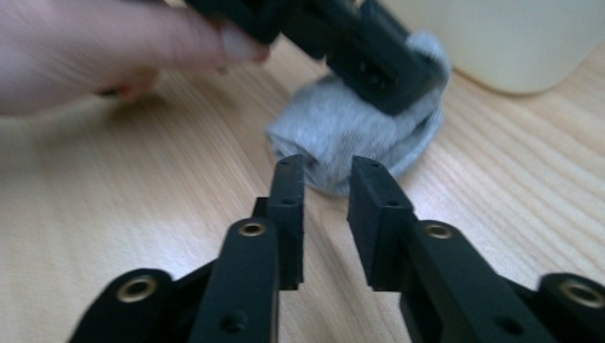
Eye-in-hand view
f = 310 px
Depth-wise, the point at (317, 182) exceeds the point at (385, 329) by 0.9 inches.
The distance of the point at (385, 329) from the point at (461, 173) is about 2.9 inches.
The real-world distance between the point at (190, 125) and the point at (231, 156) is approximately 1.3 inches.
The camera sees the point at (564, 222) at a depth of 4.8 inches.
The range from the camera to the point at (190, 125) is 6.5 inches.
